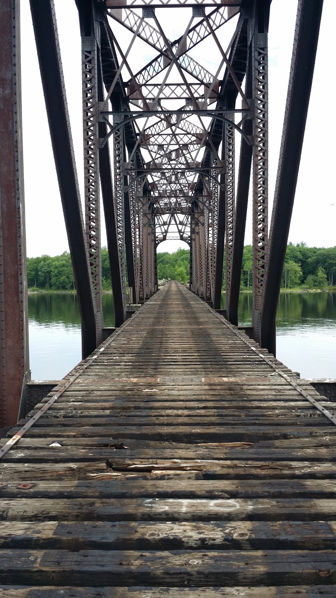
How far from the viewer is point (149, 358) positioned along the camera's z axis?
6969mm

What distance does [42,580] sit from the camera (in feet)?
6.50

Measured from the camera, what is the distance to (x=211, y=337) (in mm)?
9289

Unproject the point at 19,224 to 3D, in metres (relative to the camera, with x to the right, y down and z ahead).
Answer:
(-1.58, -0.79, 4.56)

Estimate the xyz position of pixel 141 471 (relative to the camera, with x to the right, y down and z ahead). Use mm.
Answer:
(-184, 1184, 2957)

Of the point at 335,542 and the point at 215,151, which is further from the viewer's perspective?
the point at 215,151

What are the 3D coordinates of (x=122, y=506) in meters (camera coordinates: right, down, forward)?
(-0.27, 1.22, 2.52)

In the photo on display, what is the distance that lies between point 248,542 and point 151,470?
3.03 ft

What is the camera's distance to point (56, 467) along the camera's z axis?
298 cm

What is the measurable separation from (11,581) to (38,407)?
2.35 m

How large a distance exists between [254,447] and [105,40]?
35.5 ft

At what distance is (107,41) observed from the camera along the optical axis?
35.2 feet

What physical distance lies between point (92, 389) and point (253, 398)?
1.85 meters

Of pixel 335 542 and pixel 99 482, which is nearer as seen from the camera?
pixel 335 542

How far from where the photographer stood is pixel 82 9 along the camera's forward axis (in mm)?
9523

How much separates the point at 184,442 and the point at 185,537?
1.27m

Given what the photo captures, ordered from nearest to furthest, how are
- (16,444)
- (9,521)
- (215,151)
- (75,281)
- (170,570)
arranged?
(170,570)
(9,521)
(16,444)
(75,281)
(215,151)

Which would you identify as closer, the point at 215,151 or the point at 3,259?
the point at 3,259

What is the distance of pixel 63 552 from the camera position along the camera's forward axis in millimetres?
2135

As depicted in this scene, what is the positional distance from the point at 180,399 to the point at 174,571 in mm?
2604

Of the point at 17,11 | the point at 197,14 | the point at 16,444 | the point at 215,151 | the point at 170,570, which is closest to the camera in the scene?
the point at 170,570

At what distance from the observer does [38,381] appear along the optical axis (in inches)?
214

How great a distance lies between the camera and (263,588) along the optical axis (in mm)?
1926
